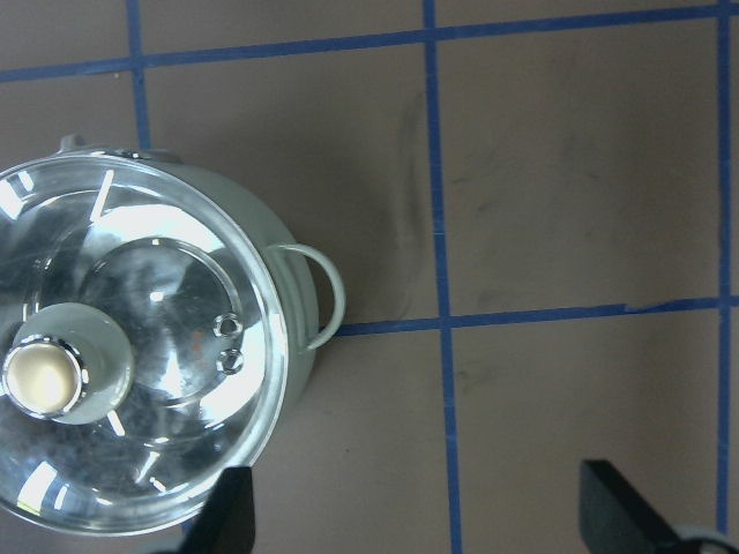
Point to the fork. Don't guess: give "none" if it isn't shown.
none
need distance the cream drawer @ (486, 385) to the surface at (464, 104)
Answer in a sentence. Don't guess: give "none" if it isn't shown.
none
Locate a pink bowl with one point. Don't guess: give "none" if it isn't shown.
none
